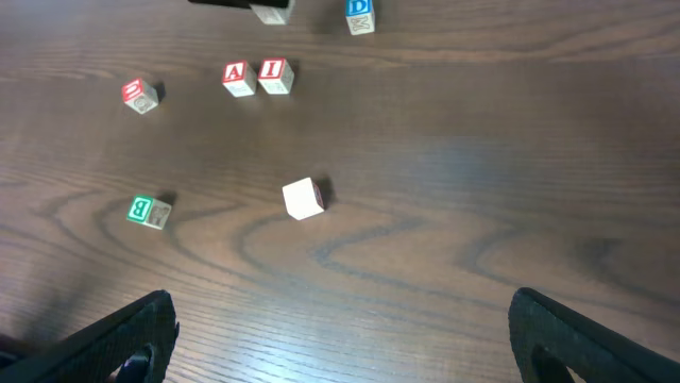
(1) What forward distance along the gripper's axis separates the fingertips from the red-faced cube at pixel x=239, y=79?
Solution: 359mm
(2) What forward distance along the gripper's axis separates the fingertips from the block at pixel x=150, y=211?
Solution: 268mm
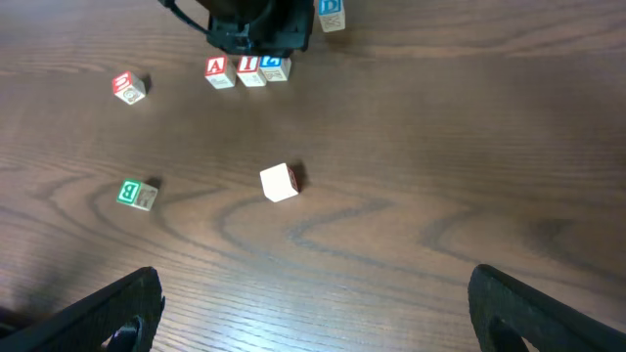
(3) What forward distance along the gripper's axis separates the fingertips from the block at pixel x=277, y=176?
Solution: 238mm
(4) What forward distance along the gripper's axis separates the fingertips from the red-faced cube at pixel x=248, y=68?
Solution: 350mm
